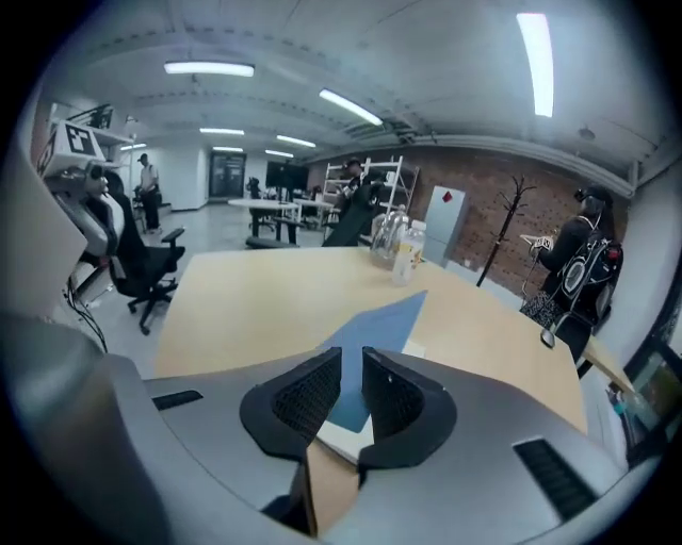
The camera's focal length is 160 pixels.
Would you say the spot at (333, 242) is behind the spot at (355, 280), depth-wise, from the camera's view? Yes or no?
yes

Straight-line distance, the spot at (239, 268) to the spot at (355, 280)?
Best guess: 32.4cm.

How much distance separates the camera from the spot at (335, 280)?
43.3cm, roughly.

the spot at (213, 202) vs the spot at (410, 172), which is further away
The spot at (213, 202) is further.

I want to know how far the spot at (328, 376) is from the camera.
It's about 9.0cm away.

